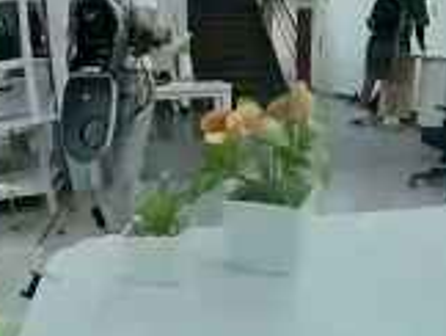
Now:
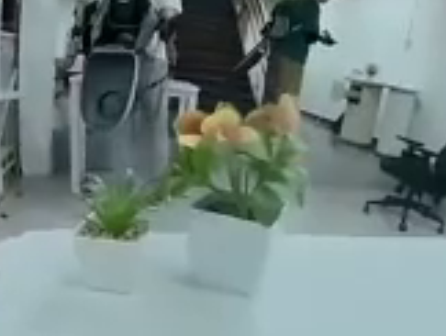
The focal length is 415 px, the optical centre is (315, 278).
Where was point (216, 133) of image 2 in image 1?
[239, 128]
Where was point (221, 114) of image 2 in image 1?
[243, 109]
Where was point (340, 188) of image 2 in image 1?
[384, 165]
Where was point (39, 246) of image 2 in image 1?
[93, 251]
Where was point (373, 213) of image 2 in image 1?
[419, 186]
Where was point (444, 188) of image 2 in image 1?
out of view
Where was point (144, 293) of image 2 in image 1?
[191, 283]
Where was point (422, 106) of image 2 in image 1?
out of view
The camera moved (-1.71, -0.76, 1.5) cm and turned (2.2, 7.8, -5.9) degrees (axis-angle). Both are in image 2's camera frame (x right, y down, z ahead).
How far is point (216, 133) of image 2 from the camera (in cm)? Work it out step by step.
In image 1: (239, 128)
Lens distortion: too large to triangulate
Estimated depth: about 29.7 cm
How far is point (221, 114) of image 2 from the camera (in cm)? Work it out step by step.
In image 1: (243, 109)
Lens distortion: too large to triangulate
Estimated depth: about 30.6 cm
